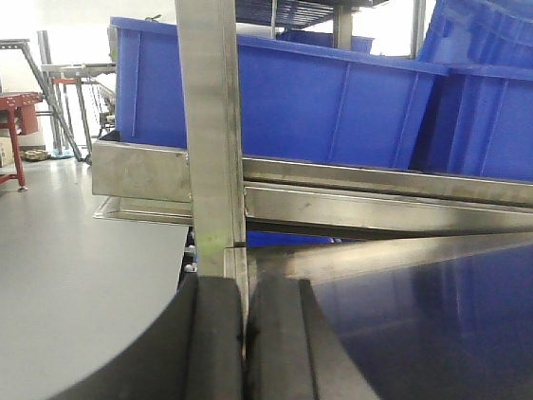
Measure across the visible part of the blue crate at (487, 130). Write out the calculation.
Real size ≈ 14.3 cm
Edge pixels: (483, 175), (494, 67)
Size in pixels = √((494 − 483)² + (175 − 67)²) = 109 px
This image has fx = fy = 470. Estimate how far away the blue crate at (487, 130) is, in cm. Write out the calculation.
Depth = focal length × real size / size in pixels = 470 × 14.3 / 109 = 61.7 cm
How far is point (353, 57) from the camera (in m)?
0.639
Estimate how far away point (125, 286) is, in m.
1.818
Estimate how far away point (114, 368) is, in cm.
7.8
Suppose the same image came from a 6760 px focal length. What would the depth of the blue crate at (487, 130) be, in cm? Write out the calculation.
Depth = focal length × real size / size in pixels = 6760 × 14.3 / 109 = 886.9 cm
